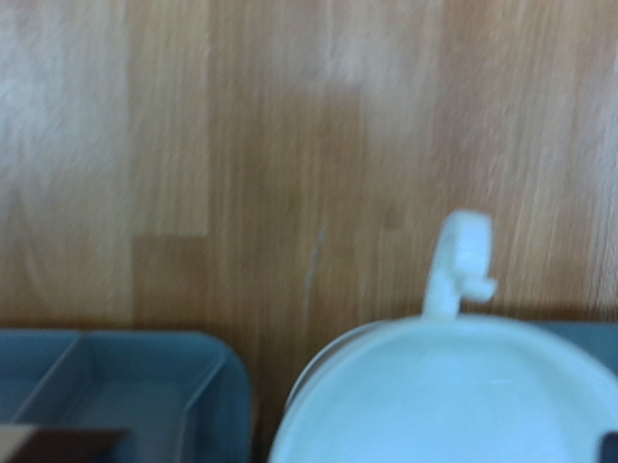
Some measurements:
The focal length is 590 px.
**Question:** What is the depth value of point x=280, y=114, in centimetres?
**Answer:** 20.9 cm

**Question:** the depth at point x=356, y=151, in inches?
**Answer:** 8.4 in

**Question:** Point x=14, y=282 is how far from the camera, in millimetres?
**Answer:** 213 mm

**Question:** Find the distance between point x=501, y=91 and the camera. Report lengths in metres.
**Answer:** 0.215 m

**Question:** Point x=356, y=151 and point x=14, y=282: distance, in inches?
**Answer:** 5.2 in

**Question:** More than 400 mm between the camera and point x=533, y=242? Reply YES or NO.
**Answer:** NO

